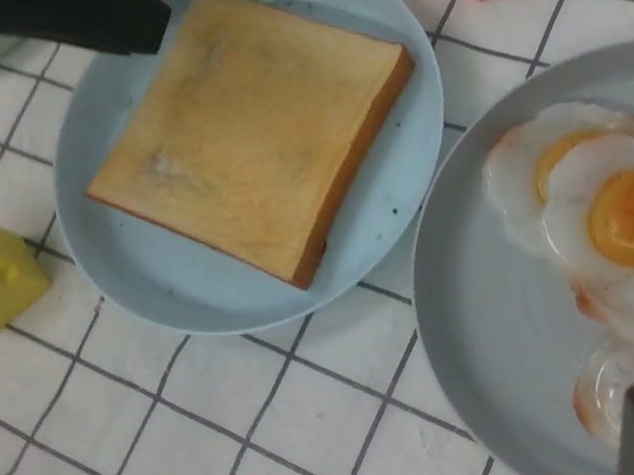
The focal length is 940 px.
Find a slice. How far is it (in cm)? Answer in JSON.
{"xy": [231, 165], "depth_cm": 41.4}
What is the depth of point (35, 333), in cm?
43.6
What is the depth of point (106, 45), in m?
0.376
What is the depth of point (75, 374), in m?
0.423
